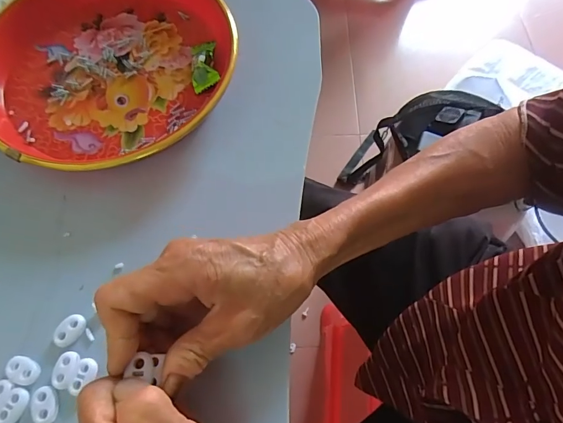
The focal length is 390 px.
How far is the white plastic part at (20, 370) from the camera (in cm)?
24.9
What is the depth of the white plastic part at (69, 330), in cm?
25.9
